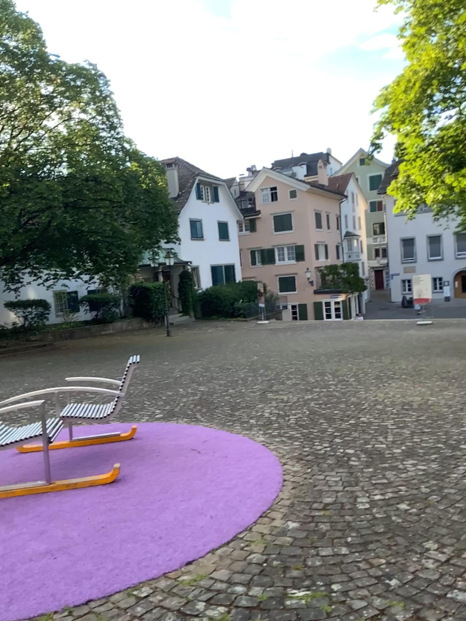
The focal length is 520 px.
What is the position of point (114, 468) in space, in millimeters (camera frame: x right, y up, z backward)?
(-982, -1372, -4297)

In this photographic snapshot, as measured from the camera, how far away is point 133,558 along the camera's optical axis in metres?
2.77

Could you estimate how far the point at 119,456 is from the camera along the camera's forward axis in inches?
184

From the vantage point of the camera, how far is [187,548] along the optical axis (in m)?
2.84

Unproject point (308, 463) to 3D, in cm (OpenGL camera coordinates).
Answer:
(63, -132, -425)

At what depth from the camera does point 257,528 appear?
10.1 feet

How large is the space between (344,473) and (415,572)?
1.51 metres

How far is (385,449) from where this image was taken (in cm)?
441

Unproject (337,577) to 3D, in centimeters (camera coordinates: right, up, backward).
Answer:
(50, -130, -245)

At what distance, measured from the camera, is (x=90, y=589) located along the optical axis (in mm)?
2459

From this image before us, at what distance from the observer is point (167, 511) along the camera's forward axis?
3393 mm

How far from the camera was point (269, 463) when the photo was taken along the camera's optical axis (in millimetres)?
4266

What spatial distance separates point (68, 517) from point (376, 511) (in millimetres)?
1978

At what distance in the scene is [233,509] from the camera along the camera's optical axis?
336 cm
